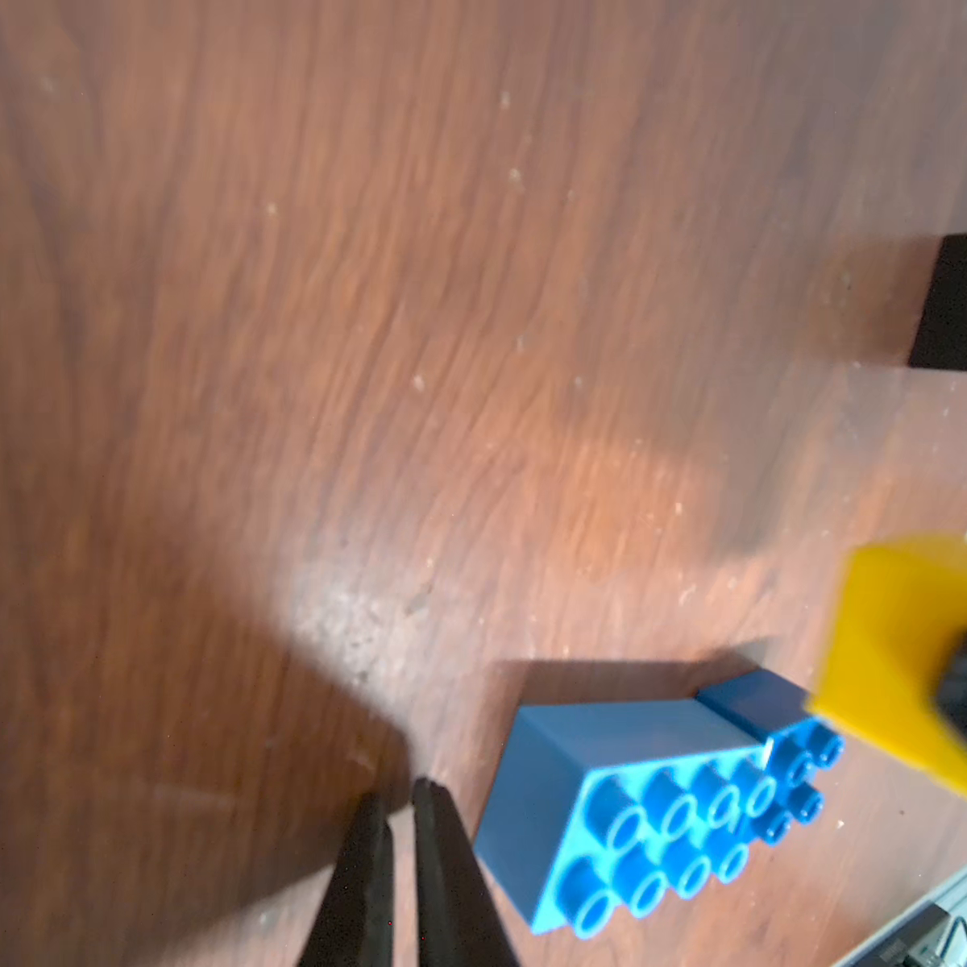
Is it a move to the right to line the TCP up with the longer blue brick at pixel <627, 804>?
Yes.
